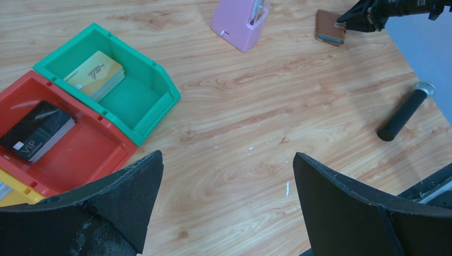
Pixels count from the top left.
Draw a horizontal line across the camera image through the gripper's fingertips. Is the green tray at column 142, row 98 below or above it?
The green tray at column 142, row 98 appears above the gripper's fingertips in the camera image.
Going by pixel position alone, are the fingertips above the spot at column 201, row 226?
Yes.
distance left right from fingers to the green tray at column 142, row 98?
Approximately 167 millimeters to the left.
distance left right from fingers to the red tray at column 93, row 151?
Approximately 228 millimeters to the left.
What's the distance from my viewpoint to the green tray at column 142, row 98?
436 millimeters from the camera.
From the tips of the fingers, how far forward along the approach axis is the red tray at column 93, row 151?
Approx. 131 millimeters.
